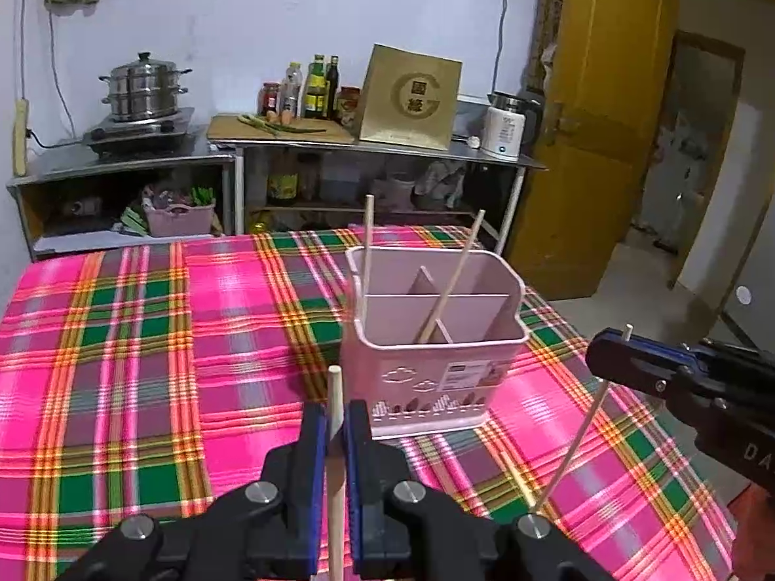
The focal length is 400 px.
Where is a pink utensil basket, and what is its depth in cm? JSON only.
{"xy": [437, 385], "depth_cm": 32.1}
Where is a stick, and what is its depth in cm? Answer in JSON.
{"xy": [441, 302], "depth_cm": 32.1}
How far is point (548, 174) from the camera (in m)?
1.412
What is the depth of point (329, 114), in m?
1.437
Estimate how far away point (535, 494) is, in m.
0.302
